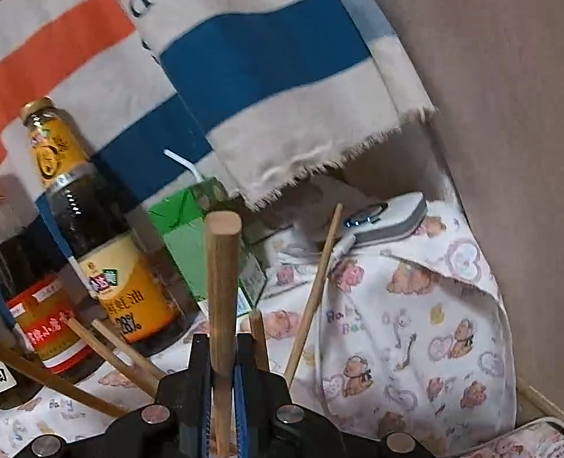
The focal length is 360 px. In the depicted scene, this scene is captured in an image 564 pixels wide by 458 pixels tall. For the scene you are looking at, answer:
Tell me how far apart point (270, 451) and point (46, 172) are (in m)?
0.277

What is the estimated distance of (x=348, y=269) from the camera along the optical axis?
0.865 feet

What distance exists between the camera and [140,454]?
0.056m

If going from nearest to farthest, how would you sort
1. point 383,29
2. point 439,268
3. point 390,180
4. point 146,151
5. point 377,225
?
point 383,29 → point 439,268 → point 377,225 → point 146,151 → point 390,180

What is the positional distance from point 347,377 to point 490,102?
23.1 centimetres

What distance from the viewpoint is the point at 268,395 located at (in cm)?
8.2

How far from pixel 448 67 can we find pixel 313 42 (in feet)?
0.308

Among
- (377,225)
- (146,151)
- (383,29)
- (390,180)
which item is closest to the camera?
(383,29)

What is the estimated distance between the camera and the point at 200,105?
209 mm

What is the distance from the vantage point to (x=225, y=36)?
0.195m

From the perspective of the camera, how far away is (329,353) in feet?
0.893

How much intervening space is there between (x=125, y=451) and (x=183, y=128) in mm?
285

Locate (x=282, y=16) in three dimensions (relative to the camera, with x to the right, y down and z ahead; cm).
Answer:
(0.6, -15.2, 22.3)

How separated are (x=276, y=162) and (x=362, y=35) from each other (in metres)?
0.111

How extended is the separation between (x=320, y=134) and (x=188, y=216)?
0.369 ft

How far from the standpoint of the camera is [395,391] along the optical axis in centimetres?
27.1

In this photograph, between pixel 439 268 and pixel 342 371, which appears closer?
pixel 439 268

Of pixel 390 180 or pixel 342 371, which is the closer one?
pixel 342 371

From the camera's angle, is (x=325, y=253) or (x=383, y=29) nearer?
(x=383, y=29)

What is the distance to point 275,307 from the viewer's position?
265mm

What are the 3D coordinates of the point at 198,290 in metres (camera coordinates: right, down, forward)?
(-0.064, 0.048, 0.269)

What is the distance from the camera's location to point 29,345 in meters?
0.308

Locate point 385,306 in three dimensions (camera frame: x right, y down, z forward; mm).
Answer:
(80, 57, 261)
